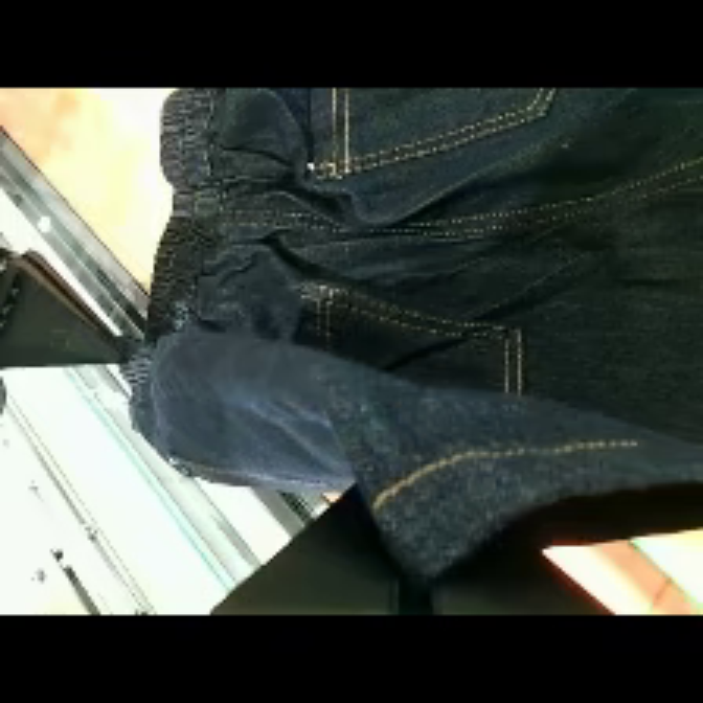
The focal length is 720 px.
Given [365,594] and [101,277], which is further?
[101,277]

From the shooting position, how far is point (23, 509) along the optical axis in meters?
0.458

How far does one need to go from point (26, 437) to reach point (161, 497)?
0.112 metres

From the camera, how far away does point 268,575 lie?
0.351 ft

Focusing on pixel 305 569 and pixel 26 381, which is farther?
pixel 26 381

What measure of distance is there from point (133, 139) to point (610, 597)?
36.4 cm

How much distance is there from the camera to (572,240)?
11.54 inches

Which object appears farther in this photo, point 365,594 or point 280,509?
point 280,509

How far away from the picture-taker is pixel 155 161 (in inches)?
17.02

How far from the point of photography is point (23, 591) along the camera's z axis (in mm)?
452

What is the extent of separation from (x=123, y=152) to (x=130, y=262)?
70mm

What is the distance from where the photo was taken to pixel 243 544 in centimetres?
39.1

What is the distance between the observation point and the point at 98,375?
44.2cm

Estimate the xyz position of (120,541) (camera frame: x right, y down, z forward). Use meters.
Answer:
(-0.109, 0.089, 0.425)

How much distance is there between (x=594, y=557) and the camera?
1.022ft

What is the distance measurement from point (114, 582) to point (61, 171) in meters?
0.264

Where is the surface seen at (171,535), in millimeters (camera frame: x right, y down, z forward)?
(-77, 83, 411)

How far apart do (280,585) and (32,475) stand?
1.293 ft

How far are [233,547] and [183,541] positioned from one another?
0.033m

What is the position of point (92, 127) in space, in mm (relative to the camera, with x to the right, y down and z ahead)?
(-135, -168, 458)

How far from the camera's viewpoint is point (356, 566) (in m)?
0.109
